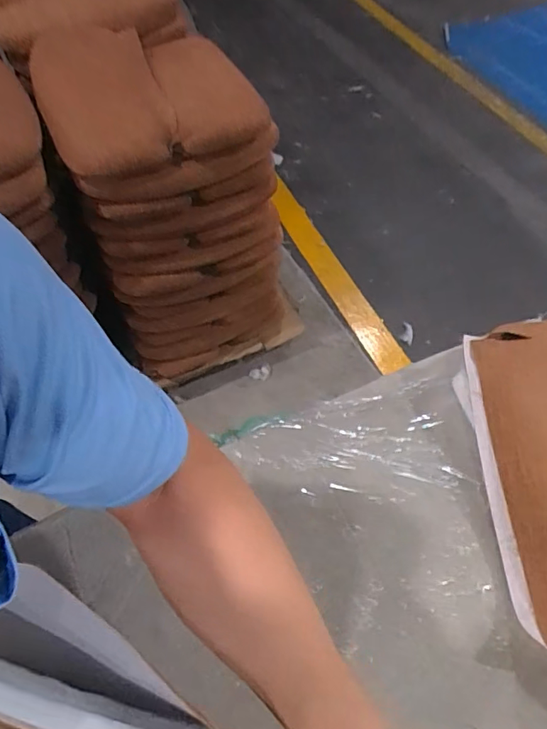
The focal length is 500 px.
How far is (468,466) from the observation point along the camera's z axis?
2.020ft

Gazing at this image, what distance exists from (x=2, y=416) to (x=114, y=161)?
831 millimetres

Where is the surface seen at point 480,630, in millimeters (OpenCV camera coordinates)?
(217, 278, 519)

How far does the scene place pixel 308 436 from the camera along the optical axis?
64.2 cm

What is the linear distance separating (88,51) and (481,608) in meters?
1.233

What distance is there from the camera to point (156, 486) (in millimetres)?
336

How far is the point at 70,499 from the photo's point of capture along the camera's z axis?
30.2 centimetres

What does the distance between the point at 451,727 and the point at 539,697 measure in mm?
95

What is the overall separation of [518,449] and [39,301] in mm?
531

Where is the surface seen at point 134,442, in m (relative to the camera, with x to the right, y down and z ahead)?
(-0.084, 0.047, 0.298)

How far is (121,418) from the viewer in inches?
11.35

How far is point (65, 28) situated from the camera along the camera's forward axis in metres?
1.097

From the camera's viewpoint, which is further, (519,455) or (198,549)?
(519,455)

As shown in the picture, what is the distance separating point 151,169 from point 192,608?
866 millimetres

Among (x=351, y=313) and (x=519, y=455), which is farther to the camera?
(x=351, y=313)

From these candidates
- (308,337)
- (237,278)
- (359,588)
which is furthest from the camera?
(308,337)

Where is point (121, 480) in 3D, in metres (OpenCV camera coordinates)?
(-0.093, 0.071, 0.301)

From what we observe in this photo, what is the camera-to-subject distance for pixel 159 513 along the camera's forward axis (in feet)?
1.112

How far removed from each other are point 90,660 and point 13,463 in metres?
0.198

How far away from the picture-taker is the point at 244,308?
138.8 centimetres

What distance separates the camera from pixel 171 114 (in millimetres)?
974

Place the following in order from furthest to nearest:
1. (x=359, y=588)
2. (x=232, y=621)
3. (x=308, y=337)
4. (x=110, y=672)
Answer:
1. (x=308, y=337)
2. (x=359, y=588)
3. (x=110, y=672)
4. (x=232, y=621)

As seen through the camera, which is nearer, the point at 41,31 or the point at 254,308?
the point at 41,31
